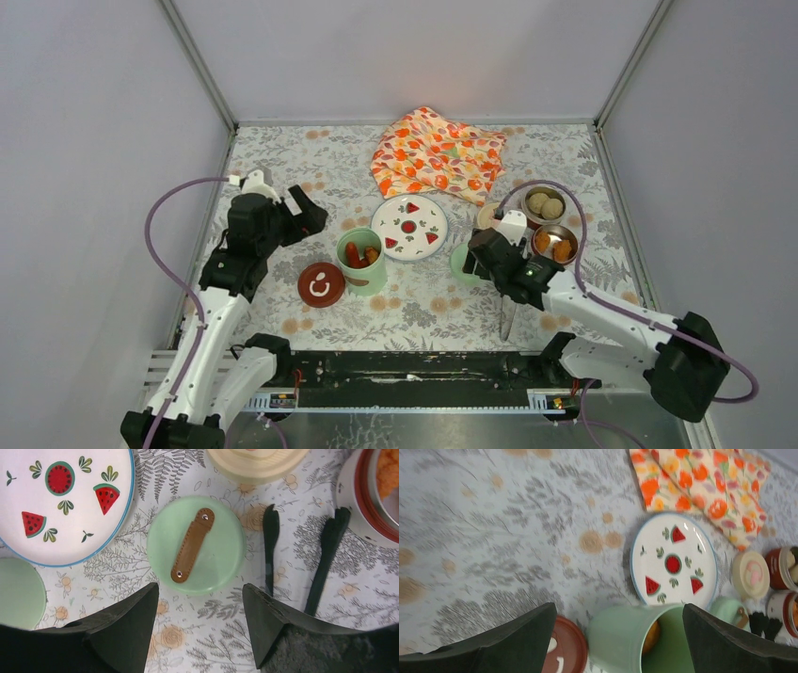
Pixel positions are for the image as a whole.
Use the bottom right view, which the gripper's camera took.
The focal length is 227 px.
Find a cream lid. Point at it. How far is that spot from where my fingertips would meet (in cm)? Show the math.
Where the fingertips would meet: pixel (619, 605), depth: about 14.9 cm
Cream lid: pixel (751, 573), depth: about 52.5 cm
Forward = object depth - fingertip depth = 52.5 - 14.9 = 37.6 cm
Right of the fingertips: about 30.5 cm
Down from the fingertips: about -2.8 cm
Distance = sqrt(forward^2 + right^2 + down^2) = sqrt(37.6^2 + 30.5^2 + (-2.8)^2) = 48.5 cm
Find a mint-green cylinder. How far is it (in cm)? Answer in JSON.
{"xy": [619, 643], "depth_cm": 24.7}
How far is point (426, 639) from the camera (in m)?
0.26
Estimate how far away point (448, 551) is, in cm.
27.7
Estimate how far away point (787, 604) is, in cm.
52.5
